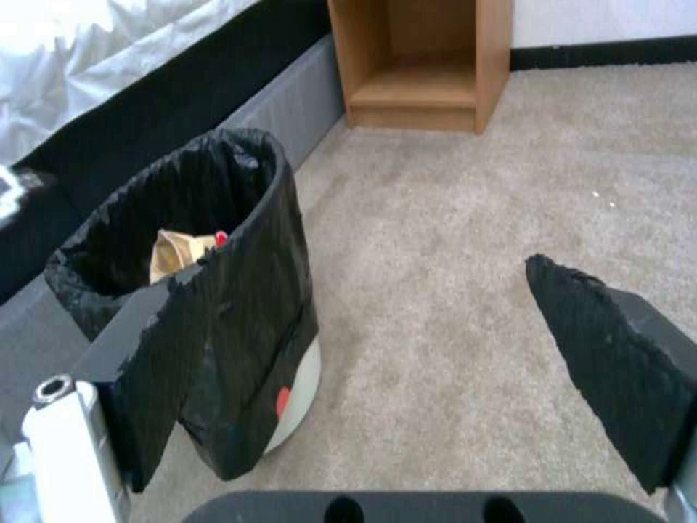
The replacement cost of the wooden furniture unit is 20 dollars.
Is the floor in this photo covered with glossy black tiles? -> No, the floor is covered with beige carpet.
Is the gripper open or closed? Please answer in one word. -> Open
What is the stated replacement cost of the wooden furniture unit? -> The stated replacement cost is 20 dollars.
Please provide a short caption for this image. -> Gripper beside a lined waste bin
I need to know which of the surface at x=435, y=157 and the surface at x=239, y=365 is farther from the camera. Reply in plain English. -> For the surface at x=435, y=157 versus the surface at x=239, y=365, the deeper object is the surface at x=435, y=157.
